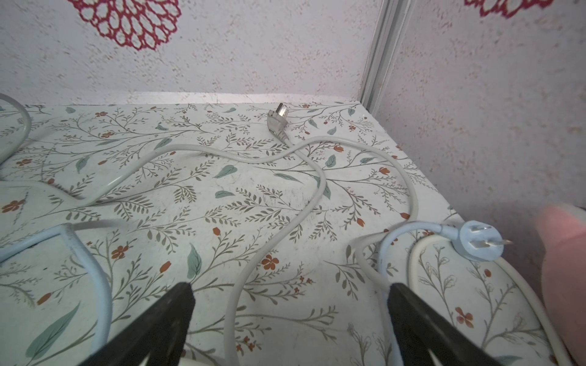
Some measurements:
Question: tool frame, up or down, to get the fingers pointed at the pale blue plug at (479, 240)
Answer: down

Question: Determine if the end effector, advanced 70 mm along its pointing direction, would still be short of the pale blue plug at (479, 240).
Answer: yes

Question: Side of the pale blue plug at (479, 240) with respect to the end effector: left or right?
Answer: right

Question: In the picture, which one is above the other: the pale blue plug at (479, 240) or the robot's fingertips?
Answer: the pale blue plug at (479, 240)

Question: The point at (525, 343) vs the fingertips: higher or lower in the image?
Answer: lower

